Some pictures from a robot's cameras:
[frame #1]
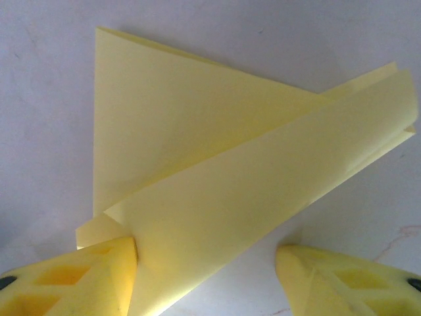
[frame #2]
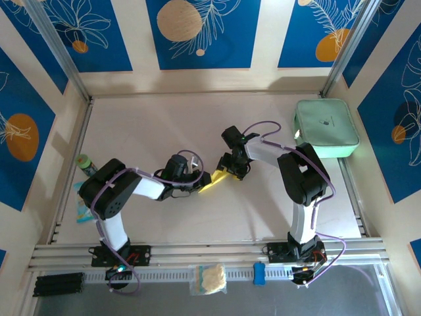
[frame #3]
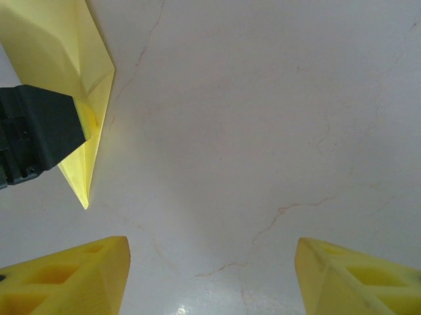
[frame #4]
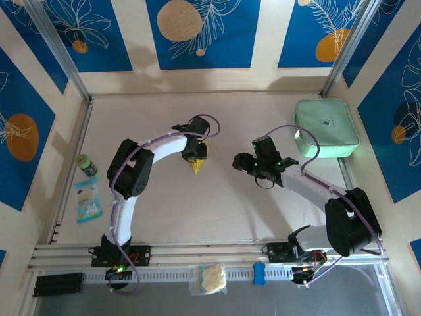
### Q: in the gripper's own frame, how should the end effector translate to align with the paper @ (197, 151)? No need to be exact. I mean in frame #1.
left: 0.00 m, up: 0.04 m

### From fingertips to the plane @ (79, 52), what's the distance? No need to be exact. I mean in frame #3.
about 0.25 m

